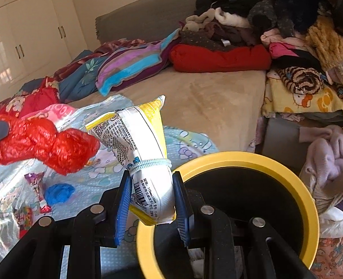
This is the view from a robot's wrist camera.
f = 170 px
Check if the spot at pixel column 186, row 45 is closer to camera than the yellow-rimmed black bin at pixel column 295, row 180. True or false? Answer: false
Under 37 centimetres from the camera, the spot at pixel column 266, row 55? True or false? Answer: false
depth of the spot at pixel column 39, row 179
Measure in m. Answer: 0.316 metres
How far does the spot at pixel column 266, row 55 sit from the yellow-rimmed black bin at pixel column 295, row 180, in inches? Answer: 26.9 inches
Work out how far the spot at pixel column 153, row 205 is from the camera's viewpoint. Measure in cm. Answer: 10.3 centimetres
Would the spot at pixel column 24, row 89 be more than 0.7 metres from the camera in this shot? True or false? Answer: true
